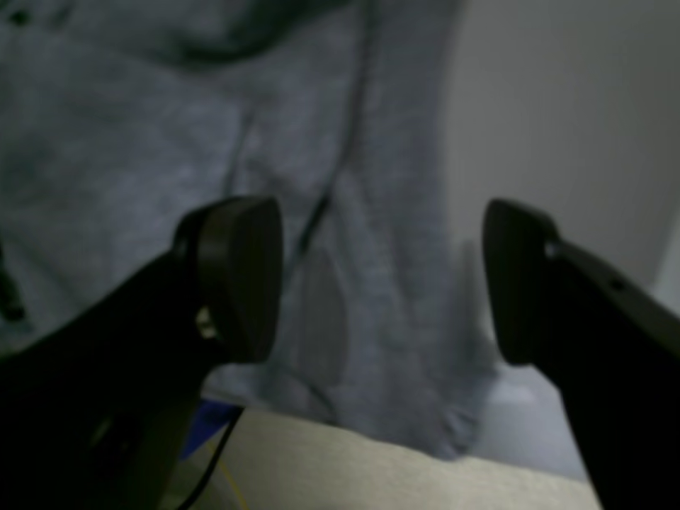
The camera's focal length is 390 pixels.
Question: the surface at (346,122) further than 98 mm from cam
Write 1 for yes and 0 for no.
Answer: 1

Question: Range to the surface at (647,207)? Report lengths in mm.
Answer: Roughly 106 mm.

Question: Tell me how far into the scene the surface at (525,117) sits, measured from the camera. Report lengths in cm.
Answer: Around 11.6 cm.

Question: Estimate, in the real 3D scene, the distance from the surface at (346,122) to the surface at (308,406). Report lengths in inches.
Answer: Around 5.3 in, point to point.

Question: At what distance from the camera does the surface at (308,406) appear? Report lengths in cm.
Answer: It's about 19.3 cm away.

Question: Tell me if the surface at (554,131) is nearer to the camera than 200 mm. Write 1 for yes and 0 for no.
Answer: 1

